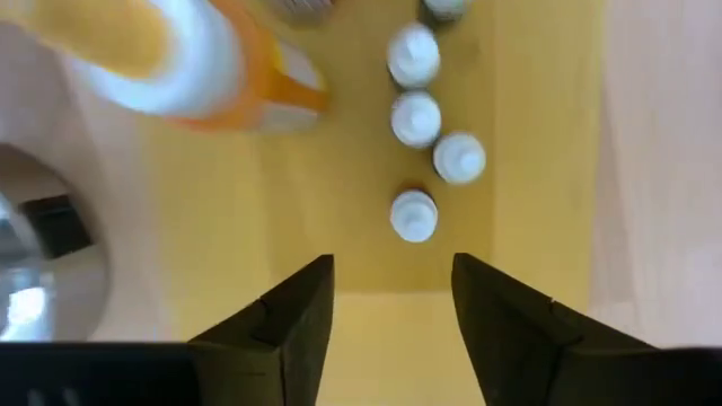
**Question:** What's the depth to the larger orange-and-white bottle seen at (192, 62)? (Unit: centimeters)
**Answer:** 7 centimeters.

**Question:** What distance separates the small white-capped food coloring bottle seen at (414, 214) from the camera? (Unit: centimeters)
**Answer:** 15 centimeters.

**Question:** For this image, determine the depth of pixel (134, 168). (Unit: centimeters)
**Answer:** 19 centimeters.

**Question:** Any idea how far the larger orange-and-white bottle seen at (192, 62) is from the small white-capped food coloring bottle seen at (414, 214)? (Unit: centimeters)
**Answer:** 10 centimeters.

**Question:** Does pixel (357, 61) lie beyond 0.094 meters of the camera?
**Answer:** Yep.

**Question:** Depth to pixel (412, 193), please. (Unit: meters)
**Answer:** 0.16 meters.

